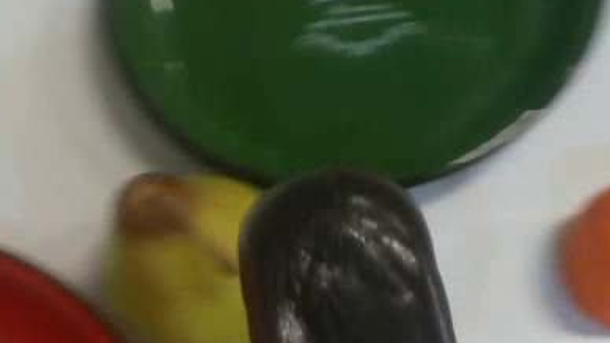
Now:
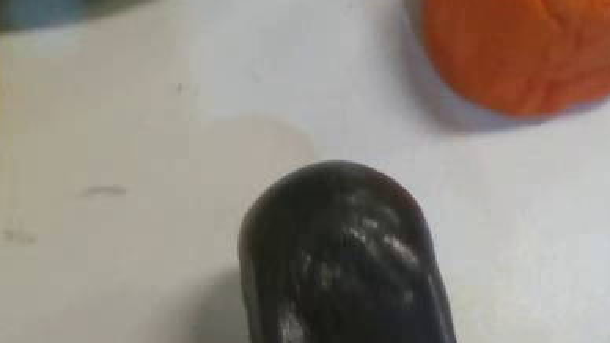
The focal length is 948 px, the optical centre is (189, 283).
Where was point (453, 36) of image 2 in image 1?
[580, 278]
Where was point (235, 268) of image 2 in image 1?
out of view
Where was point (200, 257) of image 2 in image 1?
out of view
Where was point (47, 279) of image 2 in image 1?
out of view
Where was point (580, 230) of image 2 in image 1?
out of view
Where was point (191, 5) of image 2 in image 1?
hidden
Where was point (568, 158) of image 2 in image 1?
out of view
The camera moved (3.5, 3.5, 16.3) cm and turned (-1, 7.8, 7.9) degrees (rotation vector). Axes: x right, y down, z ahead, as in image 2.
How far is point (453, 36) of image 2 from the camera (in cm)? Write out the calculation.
Match in image 1: (580, 278)
Lens distortion: small
Without the rotation = (580, 278) rotated by (1, -7.8, -7.9) degrees = (432, 219)
Disparity in y = 219 - 36 = 183 px
Pixels from centre = 219 - 283 = -64 px
Depth = (focal length * move down - pixels from centre * move ahead) / disparity = (948 * 3.5 - (-64) * 16.3) / 183 = (3318 - (-1043.2)) / 183 = 4361.2 / 183 = 23.8 cm
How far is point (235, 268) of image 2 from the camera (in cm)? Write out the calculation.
Match in image 1: out of view, so can't triangulate
Depth by eye: about 24.2 cm
